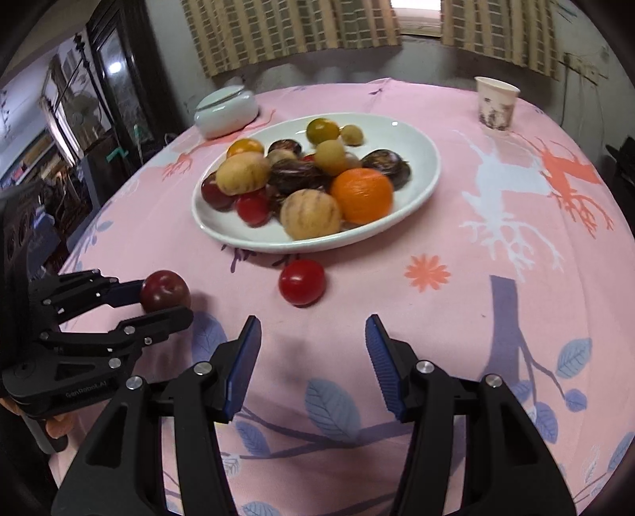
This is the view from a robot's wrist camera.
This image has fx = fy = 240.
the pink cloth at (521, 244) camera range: 15.0 cm
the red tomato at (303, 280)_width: 3.1 cm
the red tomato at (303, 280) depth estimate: 15.5 cm
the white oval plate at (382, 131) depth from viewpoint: 26.6 cm
